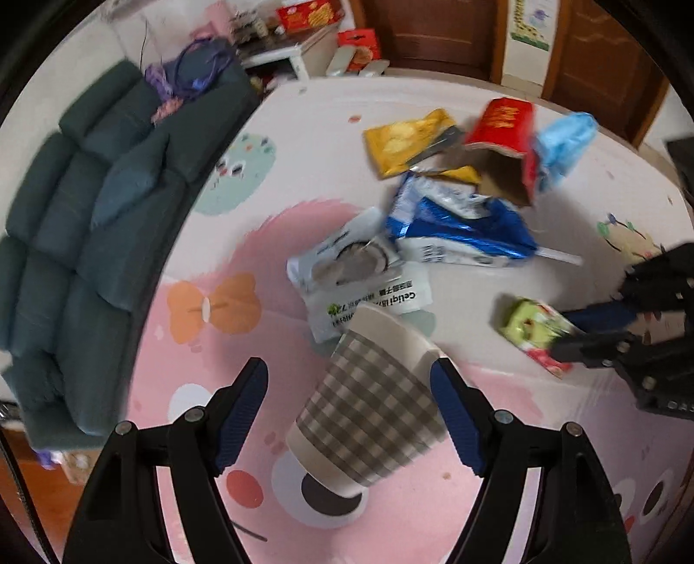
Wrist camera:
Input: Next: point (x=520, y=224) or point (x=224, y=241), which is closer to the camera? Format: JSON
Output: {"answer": "point (x=520, y=224)"}
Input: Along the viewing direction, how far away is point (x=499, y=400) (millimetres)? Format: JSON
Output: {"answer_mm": 145}
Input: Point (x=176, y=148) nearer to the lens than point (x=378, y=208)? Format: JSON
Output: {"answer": false}
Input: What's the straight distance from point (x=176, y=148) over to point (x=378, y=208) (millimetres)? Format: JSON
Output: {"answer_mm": 1069}
